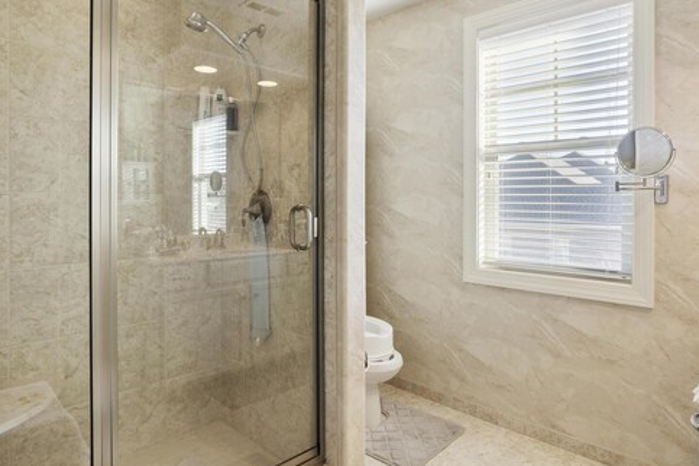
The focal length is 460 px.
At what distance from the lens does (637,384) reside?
6.90 ft

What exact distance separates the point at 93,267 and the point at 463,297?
1.97 metres

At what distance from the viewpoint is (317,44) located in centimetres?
190

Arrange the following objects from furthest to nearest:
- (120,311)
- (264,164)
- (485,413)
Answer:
(485,413) → (264,164) → (120,311)

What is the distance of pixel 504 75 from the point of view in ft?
8.19

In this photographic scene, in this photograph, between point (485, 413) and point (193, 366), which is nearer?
point (193, 366)

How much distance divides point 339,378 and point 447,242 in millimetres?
1197

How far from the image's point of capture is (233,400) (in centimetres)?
181

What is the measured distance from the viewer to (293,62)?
1860 mm

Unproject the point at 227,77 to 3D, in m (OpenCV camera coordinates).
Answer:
(-0.44, -0.57, 1.67)

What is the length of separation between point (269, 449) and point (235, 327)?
1.68 feet

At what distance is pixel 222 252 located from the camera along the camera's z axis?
1.73m

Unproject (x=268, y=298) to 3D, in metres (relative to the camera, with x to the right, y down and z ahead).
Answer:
(-0.32, 0.26, 1.88)

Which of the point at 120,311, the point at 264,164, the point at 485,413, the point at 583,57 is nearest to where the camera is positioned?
the point at 120,311

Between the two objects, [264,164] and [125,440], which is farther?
[264,164]

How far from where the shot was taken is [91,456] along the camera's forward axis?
1.42 metres

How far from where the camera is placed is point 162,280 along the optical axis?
5.25ft

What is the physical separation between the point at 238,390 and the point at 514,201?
171 centimetres

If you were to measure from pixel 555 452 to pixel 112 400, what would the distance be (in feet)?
6.68

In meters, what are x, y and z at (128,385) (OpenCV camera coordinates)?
(-0.70, 0.48, 1.51)

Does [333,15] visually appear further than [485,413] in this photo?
No

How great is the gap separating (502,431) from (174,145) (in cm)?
220

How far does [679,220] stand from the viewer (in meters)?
1.95
